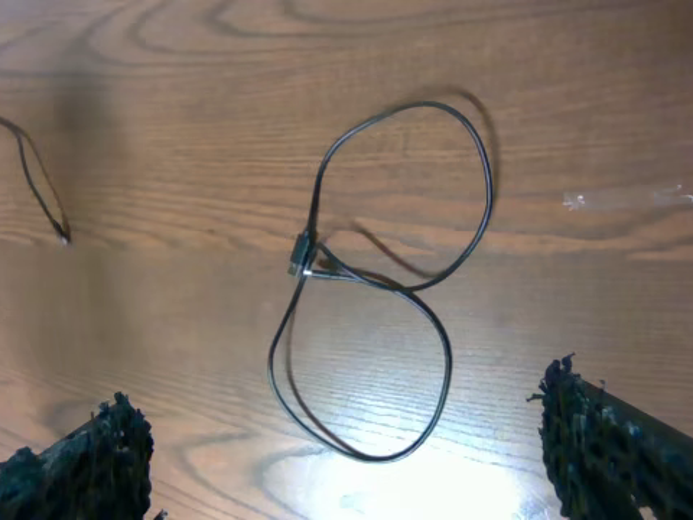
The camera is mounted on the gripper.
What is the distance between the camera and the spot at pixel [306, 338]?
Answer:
0.442 meters, roughly.
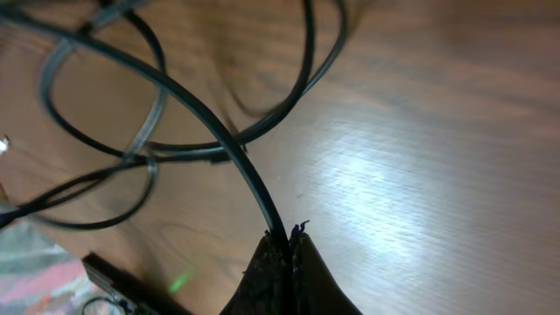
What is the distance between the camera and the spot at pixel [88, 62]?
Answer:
0.312 meters, roughly.
